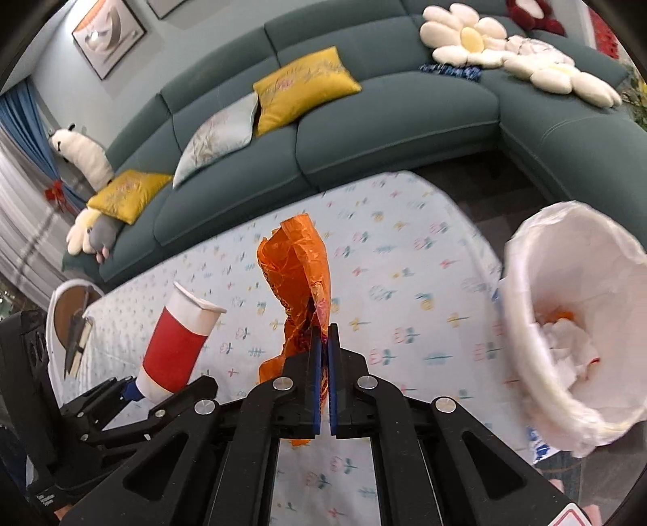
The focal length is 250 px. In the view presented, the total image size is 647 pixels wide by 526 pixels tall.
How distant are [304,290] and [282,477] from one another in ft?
0.644

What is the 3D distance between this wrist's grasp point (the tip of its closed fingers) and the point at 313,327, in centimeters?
1.5

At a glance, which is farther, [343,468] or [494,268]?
[494,268]

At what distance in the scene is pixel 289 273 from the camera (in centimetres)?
12.7

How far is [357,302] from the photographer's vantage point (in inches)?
10.25

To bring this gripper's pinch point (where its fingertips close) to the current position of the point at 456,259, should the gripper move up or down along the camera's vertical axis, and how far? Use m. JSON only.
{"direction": "up", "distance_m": 0.050}

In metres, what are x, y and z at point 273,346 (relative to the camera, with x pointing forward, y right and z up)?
(0.270, -0.058, -0.083)

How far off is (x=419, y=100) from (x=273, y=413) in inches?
32.57

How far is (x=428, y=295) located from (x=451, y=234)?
0.272 ft

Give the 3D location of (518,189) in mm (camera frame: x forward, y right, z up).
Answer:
(738, 769, 329)

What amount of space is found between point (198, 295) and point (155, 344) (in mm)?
256

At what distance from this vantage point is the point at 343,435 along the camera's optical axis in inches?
2.60

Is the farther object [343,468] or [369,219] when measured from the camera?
[369,219]

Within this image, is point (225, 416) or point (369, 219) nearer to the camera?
point (225, 416)

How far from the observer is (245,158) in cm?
77.1

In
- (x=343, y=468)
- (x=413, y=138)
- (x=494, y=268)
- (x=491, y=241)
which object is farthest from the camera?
(x=491, y=241)

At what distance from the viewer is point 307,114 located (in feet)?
2.547

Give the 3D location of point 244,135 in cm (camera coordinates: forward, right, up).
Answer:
(79.9, -29.6, 50.6)

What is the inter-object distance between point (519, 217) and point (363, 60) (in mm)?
936

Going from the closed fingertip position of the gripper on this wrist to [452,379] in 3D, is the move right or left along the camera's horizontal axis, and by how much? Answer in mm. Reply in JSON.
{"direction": "right", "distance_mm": 107}

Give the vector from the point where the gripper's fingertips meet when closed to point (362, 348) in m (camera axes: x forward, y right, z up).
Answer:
(0.100, 0.035, -0.036)

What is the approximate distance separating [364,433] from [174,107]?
165.8 cm

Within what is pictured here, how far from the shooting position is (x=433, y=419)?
0.062 meters

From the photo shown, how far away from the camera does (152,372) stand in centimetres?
13.4

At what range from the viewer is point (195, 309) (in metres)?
0.146

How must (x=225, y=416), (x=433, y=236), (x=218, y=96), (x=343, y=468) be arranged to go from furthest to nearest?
1. (x=218, y=96)
2. (x=433, y=236)
3. (x=343, y=468)
4. (x=225, y=416)

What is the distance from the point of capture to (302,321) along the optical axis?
129 millimetres
